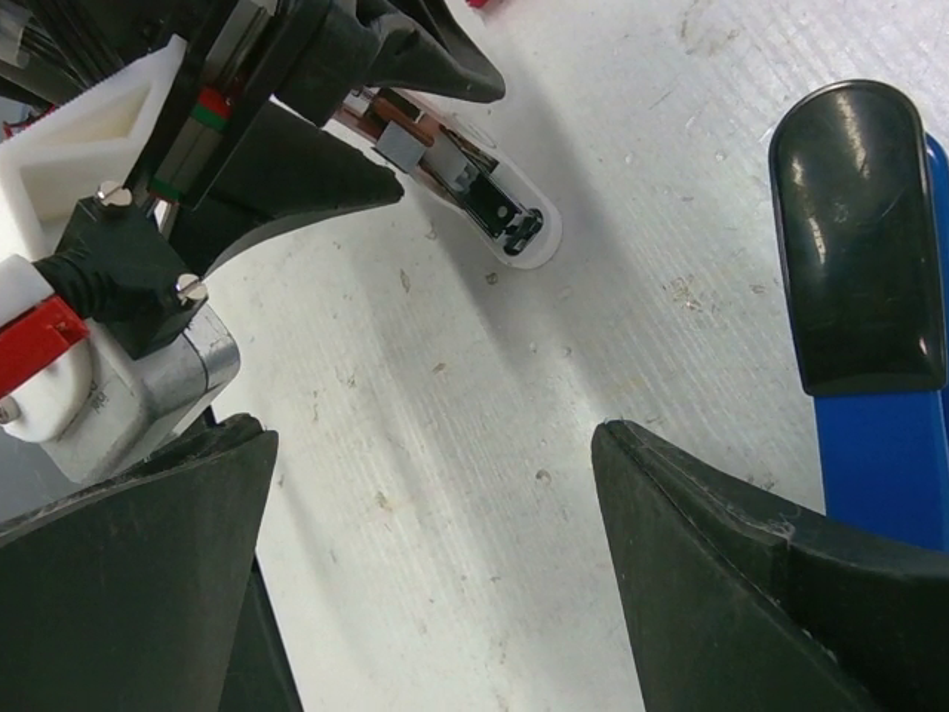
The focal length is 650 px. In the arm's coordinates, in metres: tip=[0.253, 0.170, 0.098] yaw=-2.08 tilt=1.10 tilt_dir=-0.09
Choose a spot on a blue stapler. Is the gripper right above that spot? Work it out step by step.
Blue stapler: at (891, 447)
Going straight down, the gripper lands at: (600, 424)
Gap right in the image ≈ 0.087 m
Gap up in the image ≈ -0.002 m
Image right, in the arm's axes = (cos(yaw), sin(yaw)) = (cos(-2.08), sin(-2.08)) = (-0.487, -0.873)
Image up, in the arm's axes = (-sin(yaw), cos(yaw)) = (0.873, -0.487)
Move = gap right * image right + gap up * image up = 0.087 * (-0.487, -0.873) + (-0.002) * (0.873, -0.487) = (-0.044, -0.075) m
New position = tip + move = (0.253, 0.170) + (-0.044, -0.075) = (0.209, 0.095) m
Length of the move = sqrt((-0.044)^2 + (-0.075)^2) = 0.087 m
Lined up (within 0.02 m)? 0.087 >= 0.02, so no
